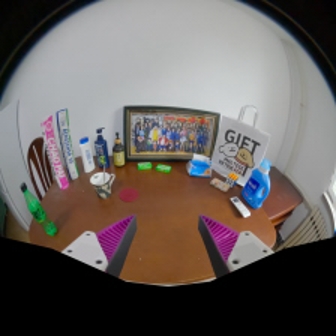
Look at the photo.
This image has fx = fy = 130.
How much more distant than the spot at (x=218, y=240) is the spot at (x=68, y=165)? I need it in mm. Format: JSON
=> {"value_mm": 464}
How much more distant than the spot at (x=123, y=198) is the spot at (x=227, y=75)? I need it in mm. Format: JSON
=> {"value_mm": 128}
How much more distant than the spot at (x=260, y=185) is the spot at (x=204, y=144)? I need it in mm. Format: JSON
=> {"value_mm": 361}
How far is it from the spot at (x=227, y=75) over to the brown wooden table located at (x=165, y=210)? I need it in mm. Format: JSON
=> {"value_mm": 949}
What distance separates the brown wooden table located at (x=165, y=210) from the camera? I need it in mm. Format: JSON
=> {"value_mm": 528}
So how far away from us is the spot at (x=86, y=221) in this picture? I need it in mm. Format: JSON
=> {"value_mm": 420}
